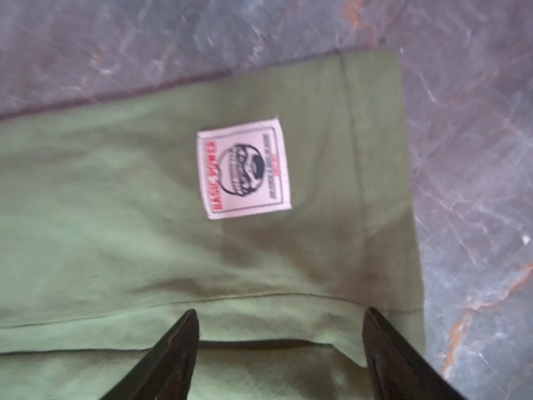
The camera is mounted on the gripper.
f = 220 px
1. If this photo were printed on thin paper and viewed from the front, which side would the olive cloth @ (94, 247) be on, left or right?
left
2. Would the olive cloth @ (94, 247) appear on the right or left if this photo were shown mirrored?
right
